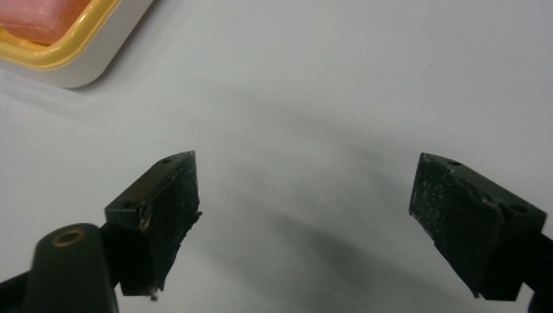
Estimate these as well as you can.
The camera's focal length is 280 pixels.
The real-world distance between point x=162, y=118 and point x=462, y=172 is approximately 16.2 centimeters.
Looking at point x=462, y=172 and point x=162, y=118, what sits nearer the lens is point x=462, y=172.
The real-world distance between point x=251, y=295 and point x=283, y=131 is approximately 8.9 centimeters.
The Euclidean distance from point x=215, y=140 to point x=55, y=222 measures 10.1 centimeters.
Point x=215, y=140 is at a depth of 17.0 centimeters.
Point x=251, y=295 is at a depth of 13.7 centimeters.
